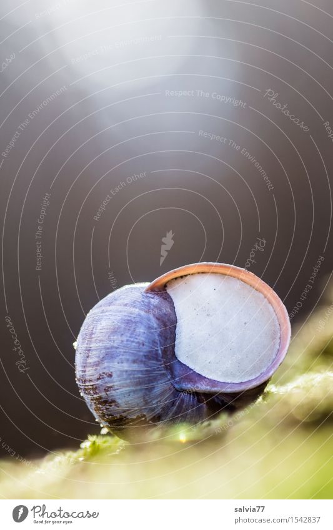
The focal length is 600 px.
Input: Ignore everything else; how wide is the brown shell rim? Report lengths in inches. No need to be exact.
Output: roughly 1 in
